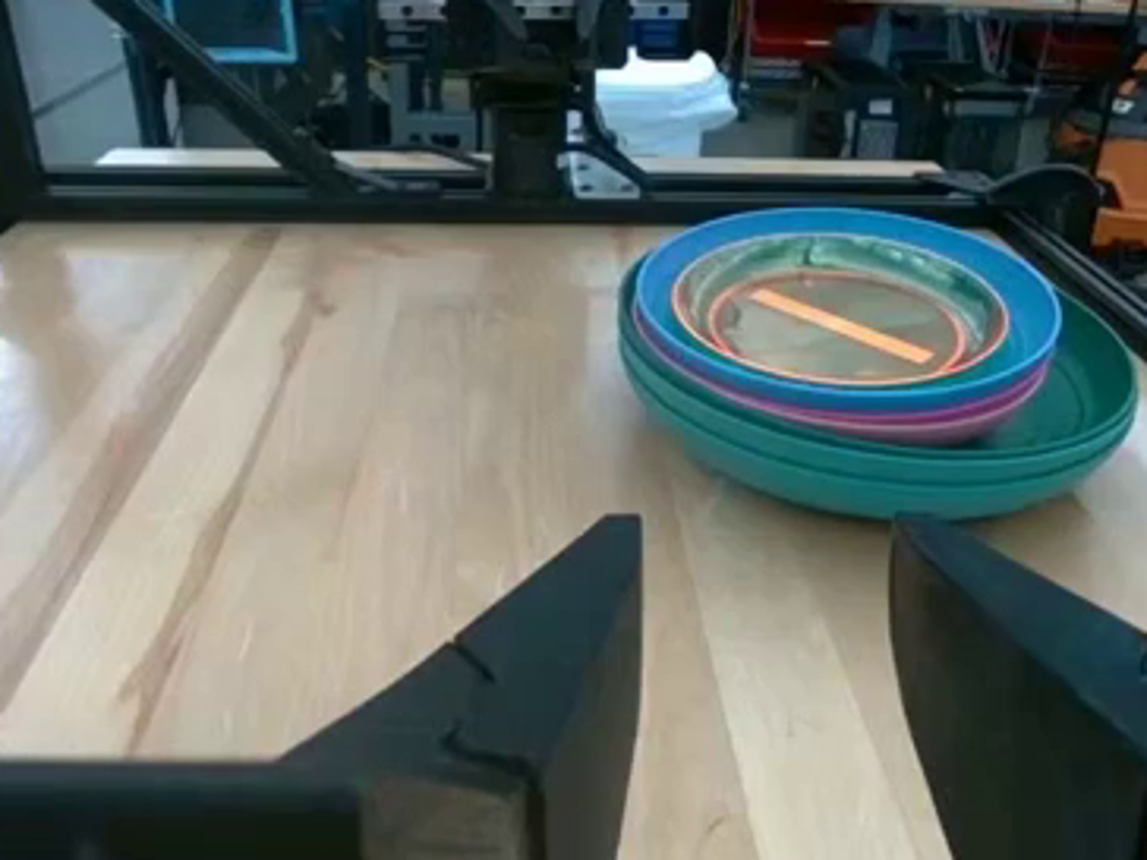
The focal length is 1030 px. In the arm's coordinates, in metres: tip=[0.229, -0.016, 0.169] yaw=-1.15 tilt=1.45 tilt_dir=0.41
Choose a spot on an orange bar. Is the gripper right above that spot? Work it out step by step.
Orange bar: pixel (767, 297)
Where the gripper would land: below the picture
Gap right in the picture ≈ 0.047 m
Gap up in the picture ≈ 0.387 m
Picture right, in the arm's axes = (cos(yaw), sin(yaw)) = (cos(-1.15), sin(-1.15)) = (0.408, -0.913)
Picture up, in the arm's axes = (-sin(yaw), cos(yaw)) = (0.913, 0.408)
Move = gap right × picture right + gap up × picture up = 0.047 × (0.408, -0.913) + 0.387 × (0.913, 0.408) = (0.373, 0.115) m
New position = tip + move = (0.229, -0.016) + (0.373, 0.115) = (0.602, 0.099) m
Distance to move = √(0.373² + 0.115²) = 0.390 m
Lined up (within 0.02 m)? 0.390 ≥ 0.02, so no
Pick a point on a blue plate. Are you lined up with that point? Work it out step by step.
Blue plate: pixel (1019, 281)
Where the gripper would land: below the picture
Gap right in the picture ≈ 0.165 m
Gap up in the picture ≈ 0.372 m
Picture right, in the arm's axes = (cos(yaw), sin(yaw)) = (cos(-1.15), sin(-1.15)) = (0.408, -0.913)
Picture up, in the arm's axes = (-sin(yaw), cos(yaw)) = (0.913, 0.408)
Move = gap right × picture right + gap up × picture up = 0.165 × (0.408, -0.913) + 0.372 × (0.913, 0.408) = (0.407, 0.001) m
New position = tip + move = (0.229, -0.016) + (0.407, 0.001) = (0.636, -0.015) m
Distance to move = √(0.407² + 0.001²) = 0.407 m
Lined up (within 0.02 m)? 0.407 ≥ 0.02, so no
